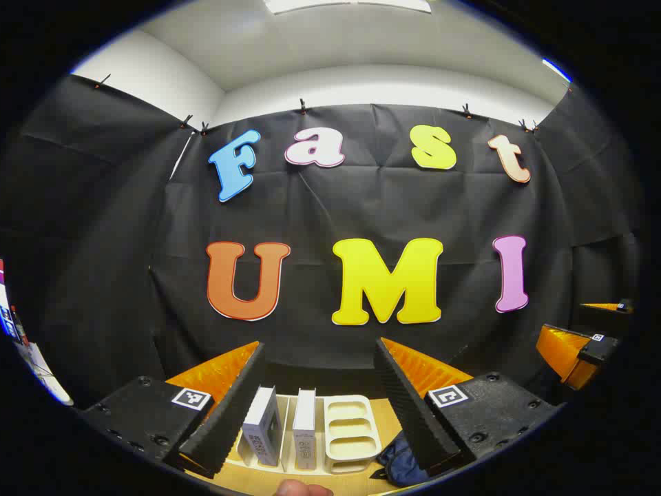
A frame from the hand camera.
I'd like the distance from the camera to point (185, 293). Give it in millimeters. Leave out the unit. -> 616
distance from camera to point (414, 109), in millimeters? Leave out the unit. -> 661
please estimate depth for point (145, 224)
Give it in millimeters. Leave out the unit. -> 589
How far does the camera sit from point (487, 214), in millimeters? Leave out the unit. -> 561
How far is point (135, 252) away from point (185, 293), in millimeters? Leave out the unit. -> 262
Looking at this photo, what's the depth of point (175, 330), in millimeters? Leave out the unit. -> 598
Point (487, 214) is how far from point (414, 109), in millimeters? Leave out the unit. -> 538
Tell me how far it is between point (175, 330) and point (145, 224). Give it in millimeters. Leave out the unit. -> 462
